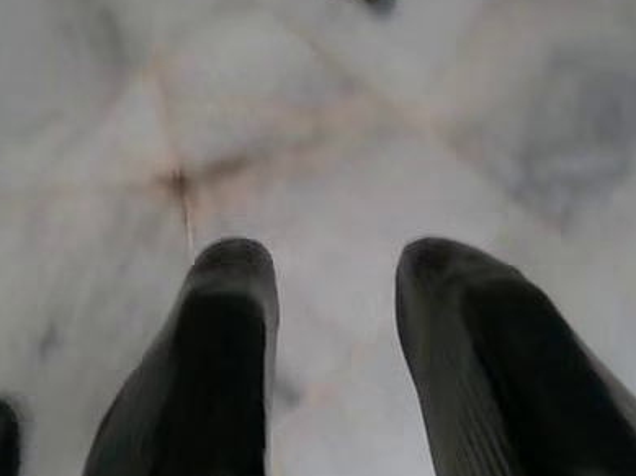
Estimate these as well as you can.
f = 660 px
nearest pick (pixel 188,296, pixel 630,174):
pixel 188,296
pixel 635,54 or pixel 30,244 nearer camera:
pixel 30,244
3D distance between pixel 630,174 and pixel 188,296:
76.7 cm
pixel 345,216 depth estimate:
70.0 cm
